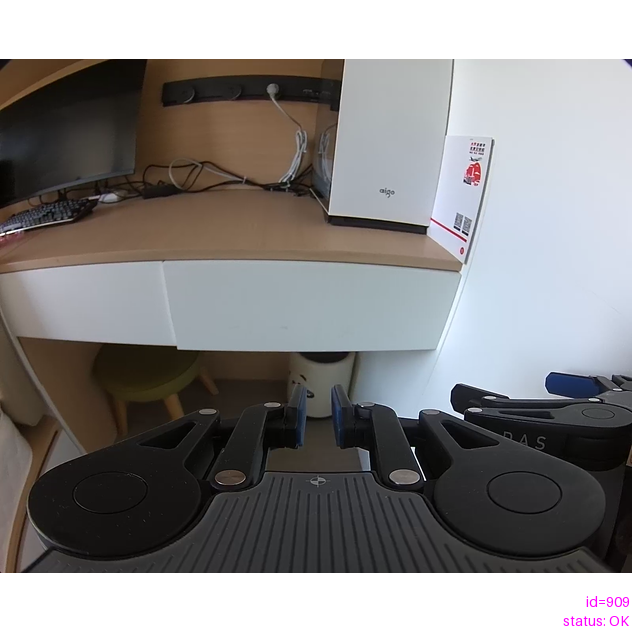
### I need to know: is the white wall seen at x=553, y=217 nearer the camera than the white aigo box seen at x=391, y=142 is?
Yes

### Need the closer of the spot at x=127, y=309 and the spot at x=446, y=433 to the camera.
spot at x=446, y=433

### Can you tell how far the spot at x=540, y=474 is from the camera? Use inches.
2.0

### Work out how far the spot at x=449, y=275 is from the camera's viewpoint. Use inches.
18.0

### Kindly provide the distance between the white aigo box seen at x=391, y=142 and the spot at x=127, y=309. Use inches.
21.5

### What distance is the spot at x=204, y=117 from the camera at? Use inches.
27.0

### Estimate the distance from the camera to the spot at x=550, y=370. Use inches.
10.5

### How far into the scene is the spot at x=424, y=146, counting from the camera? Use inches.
18.0

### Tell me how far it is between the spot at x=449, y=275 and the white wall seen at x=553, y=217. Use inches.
8.8

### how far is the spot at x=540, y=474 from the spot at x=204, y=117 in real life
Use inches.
39.2

